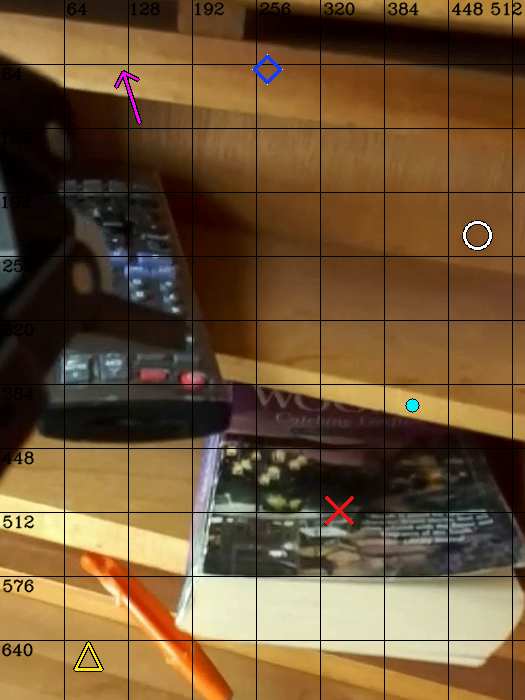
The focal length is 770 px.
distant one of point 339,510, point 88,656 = Point 88,656.
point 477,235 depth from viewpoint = 36.6 centimeters.
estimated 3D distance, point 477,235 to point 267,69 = 17.8 centimeters.
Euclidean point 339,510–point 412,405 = 5.0 centimeters.
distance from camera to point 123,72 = 23.0 centimeters.
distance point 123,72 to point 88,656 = 34.4 centimeters.
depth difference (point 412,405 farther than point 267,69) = 3.4 centimeters.
